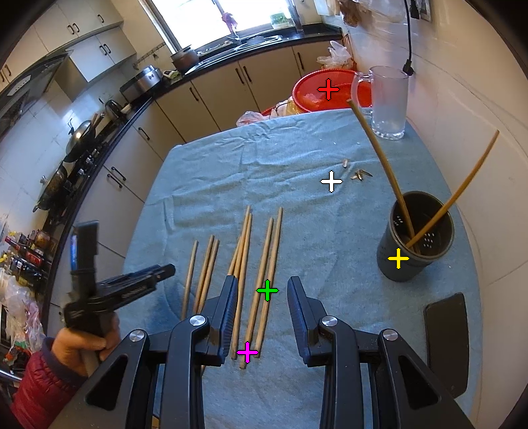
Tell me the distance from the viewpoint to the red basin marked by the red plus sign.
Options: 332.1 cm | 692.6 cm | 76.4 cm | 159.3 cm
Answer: 76.4 cm
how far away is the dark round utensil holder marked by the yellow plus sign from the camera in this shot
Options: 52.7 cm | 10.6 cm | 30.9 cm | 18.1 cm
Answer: 18.1 cm
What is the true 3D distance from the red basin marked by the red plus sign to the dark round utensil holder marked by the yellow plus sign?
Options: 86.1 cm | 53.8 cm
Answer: 86.1 cm
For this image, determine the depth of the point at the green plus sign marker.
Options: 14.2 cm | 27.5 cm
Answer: 27.5 cm
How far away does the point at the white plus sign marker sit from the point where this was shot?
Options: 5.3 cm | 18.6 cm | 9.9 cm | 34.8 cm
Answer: 34.8 cm
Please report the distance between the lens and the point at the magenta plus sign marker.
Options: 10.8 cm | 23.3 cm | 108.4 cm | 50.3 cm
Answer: 23.3 cm
